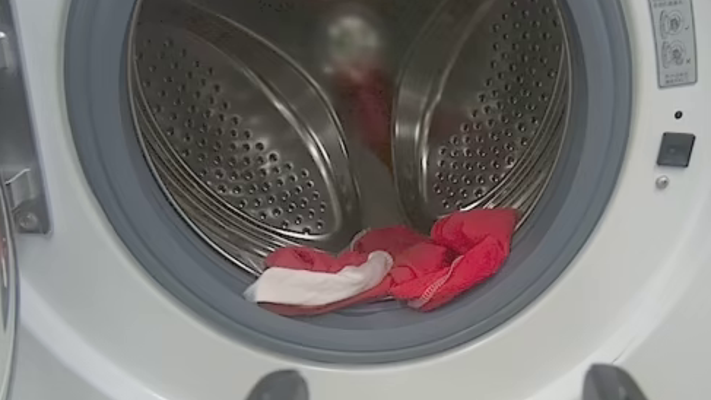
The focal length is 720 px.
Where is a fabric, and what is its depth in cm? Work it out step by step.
Position in the image: (446, 262)
Edges: (253, 299), (508, 248)
Apparent span = √((508 − 253)² + (299 − 248)²) = 260 px
Physical span ≈ 18.2 cm
Distance = focal length × physical span ÷ apparent span = 720 × 18.2 ÷ 260 = 50.4 cm
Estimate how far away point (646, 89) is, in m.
0.438
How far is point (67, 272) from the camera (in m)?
0.456
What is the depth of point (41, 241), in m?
0.446
